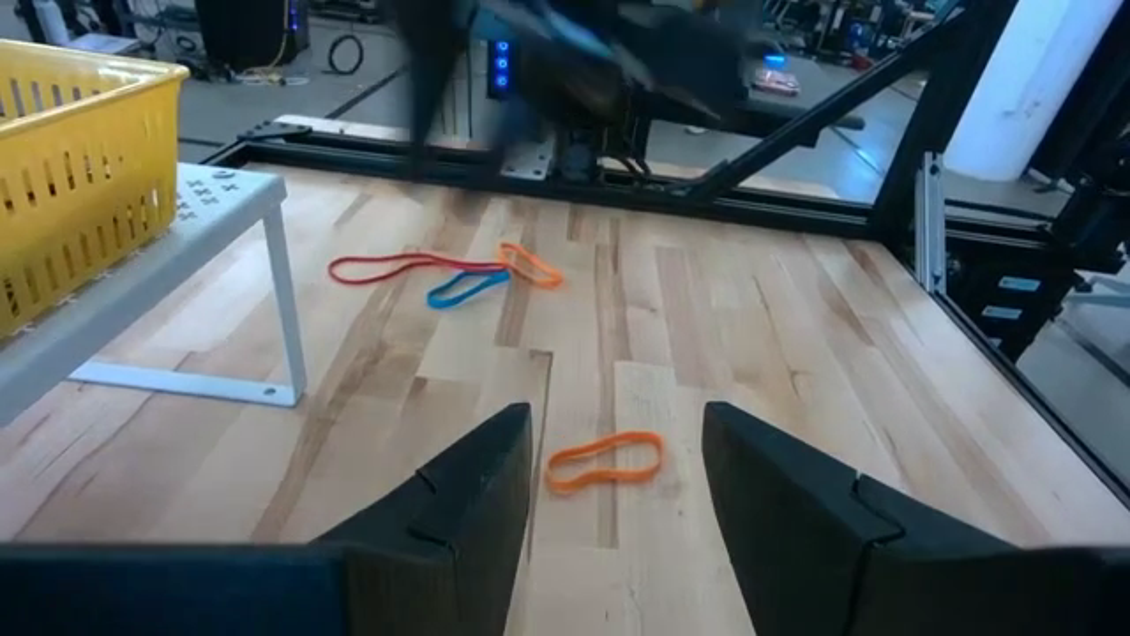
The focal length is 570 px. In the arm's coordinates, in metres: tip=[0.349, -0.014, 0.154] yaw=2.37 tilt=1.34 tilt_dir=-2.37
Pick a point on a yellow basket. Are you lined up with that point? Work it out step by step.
Yellow basket: at (89, 105)
Spot straight below the gripper: below the picture
Error right in the picture ≈ -0.154 m
Error up in the picture ≈ 0.090 m
Picture right, in the arm's axes = (cos(yaw), sin(yaw)) = (cos(2.37), sin(2.37)) = (-0.717, 0.697)
Picture up, in the arm's axes = (-sin(yaw), cos(yaw)) = (-0.697, -0.717)
Move = error right * picture right + error up * picture up = -0.154 * (-0.717, 0.697) + 0.090 * (-0.697, -0.717) = (0.048, -0.172) m
Target = tip + move = (0.349, -0.014) + (0.048, -0.172) = (0.397, -0.186) m
Length of the move = sqrt(0.048^2 + (-0.172)^2) = 0.179 m
Lined up (within 0.02 m)? 0.179 >= 0.02, so no
